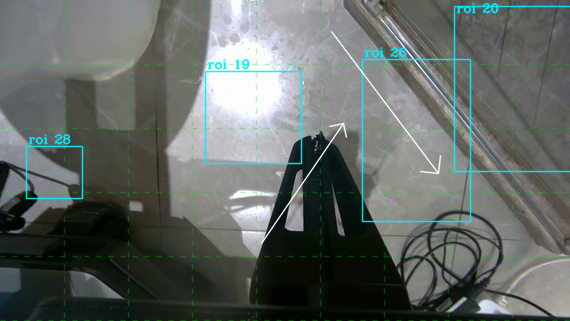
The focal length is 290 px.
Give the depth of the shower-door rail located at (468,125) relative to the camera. 46.4 centimetres
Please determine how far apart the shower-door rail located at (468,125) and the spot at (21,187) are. 81.0 centimetres
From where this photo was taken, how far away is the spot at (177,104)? 51.2 centimetres
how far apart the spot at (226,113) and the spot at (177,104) 8.9 centimetres
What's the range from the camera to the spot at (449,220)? 53.2 centimetres
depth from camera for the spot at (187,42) 49.2 centimetres
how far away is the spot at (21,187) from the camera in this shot 54.2 centimetres
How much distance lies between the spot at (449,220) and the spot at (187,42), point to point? 57.0 centimetres
